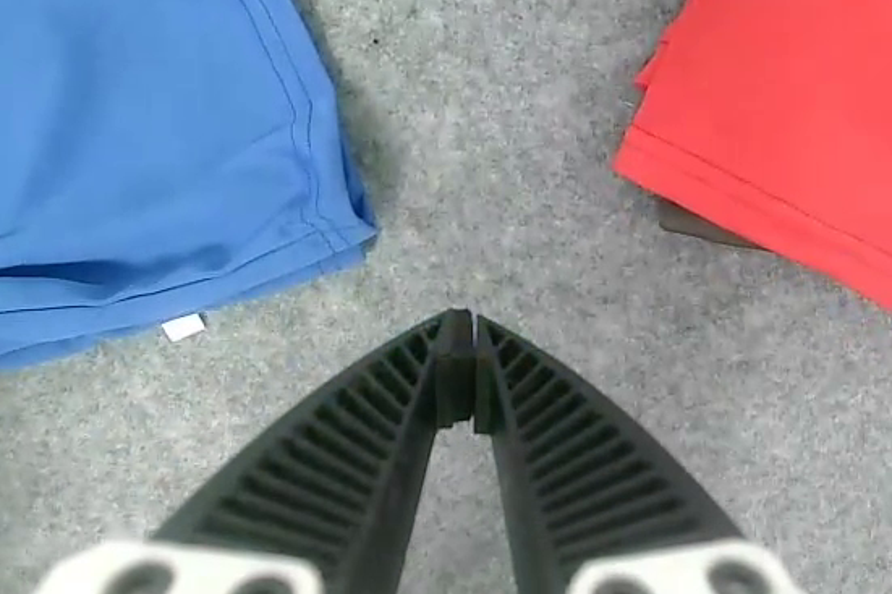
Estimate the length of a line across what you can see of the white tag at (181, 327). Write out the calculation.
Actual size ≈ 1.6 cm
Opposite edges: (164, 334), (204, 320)
Size in the image = √((204 - 164)² + (334 - 320)²) = 42 px
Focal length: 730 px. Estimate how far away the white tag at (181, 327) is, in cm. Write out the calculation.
Distance from the camera = focal length × actual size / size in the image = 730 × 1.6 / 42 = 27.8 cm
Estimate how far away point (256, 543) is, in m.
0.078
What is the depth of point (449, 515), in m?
0.288
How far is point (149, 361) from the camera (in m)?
0.282
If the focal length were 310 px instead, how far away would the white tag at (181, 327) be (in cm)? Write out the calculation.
Distance from the camera = focal length × actual size / size in the image = 310 × 1.6 / 42 = 11.8 cm
